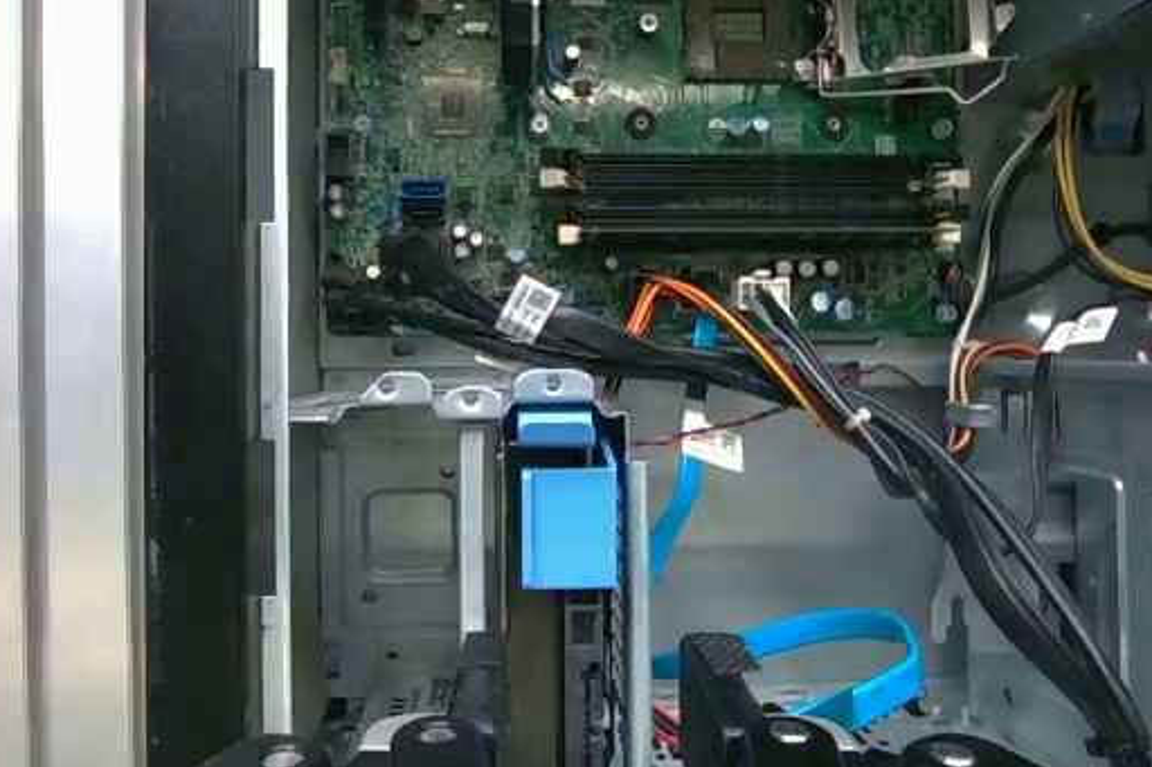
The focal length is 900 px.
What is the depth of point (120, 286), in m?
0.348
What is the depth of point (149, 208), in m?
0.175
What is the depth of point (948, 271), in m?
0.340
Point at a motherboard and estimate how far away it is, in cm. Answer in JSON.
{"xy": [649, 25], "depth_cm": 34.0}
